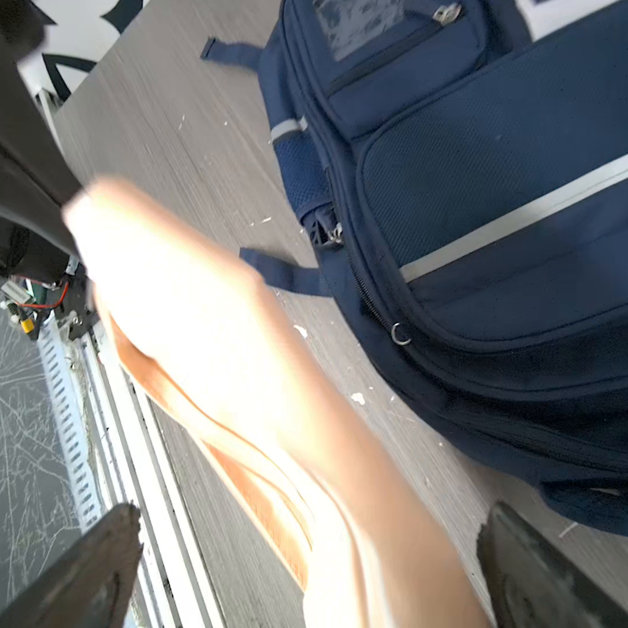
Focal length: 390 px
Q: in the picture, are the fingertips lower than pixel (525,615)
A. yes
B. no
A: B
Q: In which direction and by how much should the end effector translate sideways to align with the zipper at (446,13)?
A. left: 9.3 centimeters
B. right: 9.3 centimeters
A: B
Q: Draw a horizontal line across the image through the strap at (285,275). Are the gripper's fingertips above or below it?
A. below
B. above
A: A
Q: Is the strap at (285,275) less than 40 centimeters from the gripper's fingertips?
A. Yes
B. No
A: A
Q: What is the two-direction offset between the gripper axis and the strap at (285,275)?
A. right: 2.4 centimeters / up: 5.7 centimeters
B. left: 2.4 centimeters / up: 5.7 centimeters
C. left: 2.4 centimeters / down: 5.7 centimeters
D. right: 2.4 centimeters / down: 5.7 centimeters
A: C
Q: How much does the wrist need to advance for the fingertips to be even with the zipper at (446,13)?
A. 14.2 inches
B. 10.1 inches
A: B
